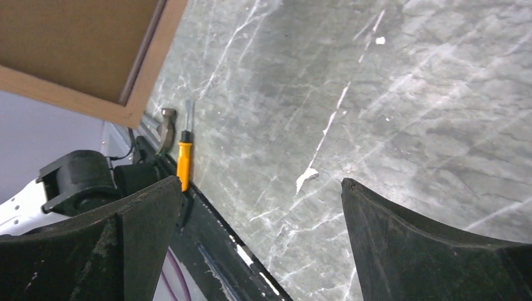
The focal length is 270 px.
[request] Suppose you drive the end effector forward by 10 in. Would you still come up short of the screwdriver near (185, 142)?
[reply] no
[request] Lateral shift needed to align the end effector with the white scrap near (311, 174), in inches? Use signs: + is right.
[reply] 1.7
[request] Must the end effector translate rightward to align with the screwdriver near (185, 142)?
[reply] no
